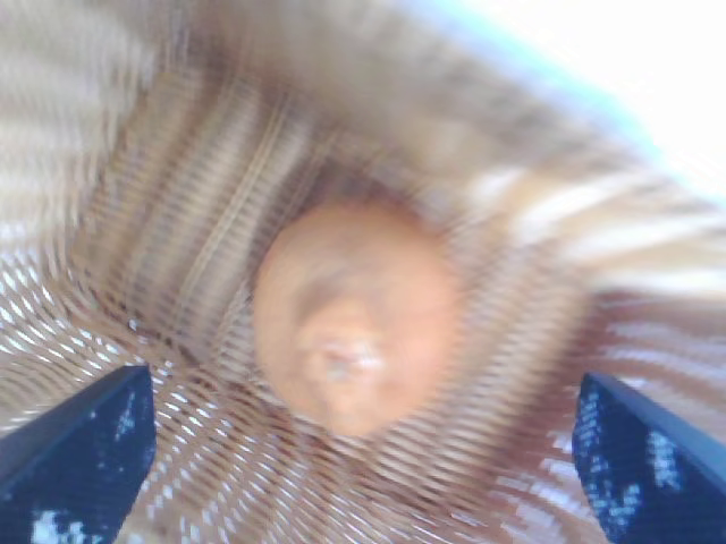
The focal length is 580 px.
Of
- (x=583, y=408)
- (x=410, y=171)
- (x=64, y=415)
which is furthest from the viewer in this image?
(x=410, y=171)

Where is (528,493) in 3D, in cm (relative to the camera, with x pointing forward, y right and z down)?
(20.5, 5.6, 8.2)

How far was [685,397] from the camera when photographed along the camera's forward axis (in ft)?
0.631

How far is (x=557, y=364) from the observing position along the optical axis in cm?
19.5

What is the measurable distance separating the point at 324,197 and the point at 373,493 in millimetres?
107

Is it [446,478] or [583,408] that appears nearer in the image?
[583,408]

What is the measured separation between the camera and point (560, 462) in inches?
7.86

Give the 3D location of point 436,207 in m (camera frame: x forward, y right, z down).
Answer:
(0.187, 0.022, -0.017)

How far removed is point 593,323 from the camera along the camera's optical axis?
0.191m

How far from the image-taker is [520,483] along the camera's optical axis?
8.04 inches

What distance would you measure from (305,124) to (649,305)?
0.408 ft

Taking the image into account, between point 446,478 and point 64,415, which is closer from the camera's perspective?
point 64,415

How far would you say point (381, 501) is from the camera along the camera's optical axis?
0.210m

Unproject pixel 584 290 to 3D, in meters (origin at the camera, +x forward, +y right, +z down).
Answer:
(0.191, 0.071, 0.010)

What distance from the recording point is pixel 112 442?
102mm

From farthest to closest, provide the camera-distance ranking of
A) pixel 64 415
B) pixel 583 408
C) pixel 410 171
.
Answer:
pixel 410 171, pixel 583 408, pixel 64 415

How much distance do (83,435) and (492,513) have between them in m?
0.158

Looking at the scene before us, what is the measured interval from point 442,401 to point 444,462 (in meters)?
0.023

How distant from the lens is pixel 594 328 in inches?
7.52

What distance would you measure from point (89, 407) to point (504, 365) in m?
0.137

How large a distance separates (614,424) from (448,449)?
105 millimetres

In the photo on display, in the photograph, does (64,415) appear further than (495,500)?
No

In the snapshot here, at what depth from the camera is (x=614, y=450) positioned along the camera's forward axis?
0.107 metres
